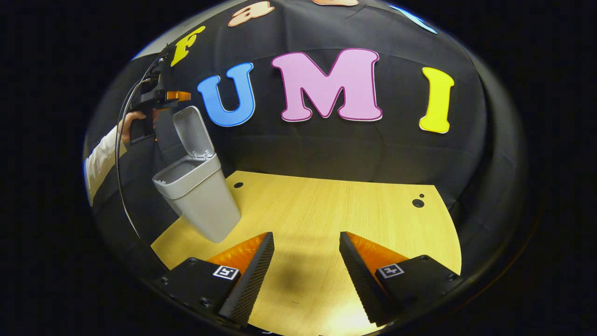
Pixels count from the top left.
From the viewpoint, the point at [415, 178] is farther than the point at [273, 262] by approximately 18 cm.
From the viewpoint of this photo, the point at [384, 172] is 57 cm away.
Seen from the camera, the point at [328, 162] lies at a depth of 62 cm.
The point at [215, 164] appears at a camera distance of 40 cm.
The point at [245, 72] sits 43 cm from the camera.
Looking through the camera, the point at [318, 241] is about 40 cm away.
